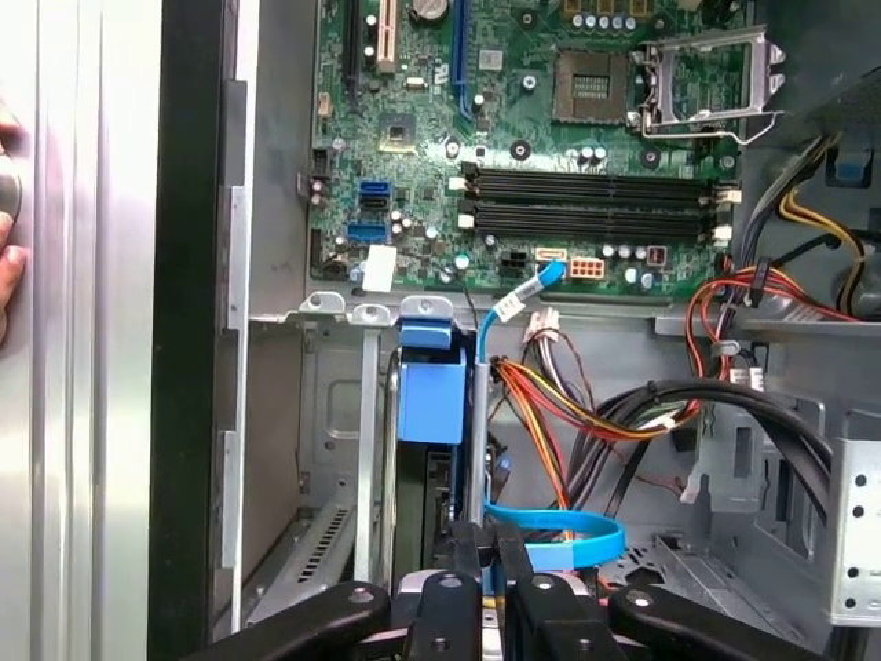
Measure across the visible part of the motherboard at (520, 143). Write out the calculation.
Physical size ≈ 24.5 cm
Edge pixels: (315, 136), (738, 151)
Size in pixels = √((738 − 315)² + (151 − 136)²) = 423 px
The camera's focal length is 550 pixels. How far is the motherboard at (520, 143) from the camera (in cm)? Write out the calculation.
Depth = focal length × physical size / size in pixels = 550 × 24.5 / 423 = 31.9 cm
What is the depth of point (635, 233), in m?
0.308
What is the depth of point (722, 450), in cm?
27.6
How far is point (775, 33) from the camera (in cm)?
29.2
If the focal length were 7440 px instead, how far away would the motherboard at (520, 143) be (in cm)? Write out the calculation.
Depth = focal length × physical size / size in pixels = 7440 × 24.5 / 423 = 430.9 cm
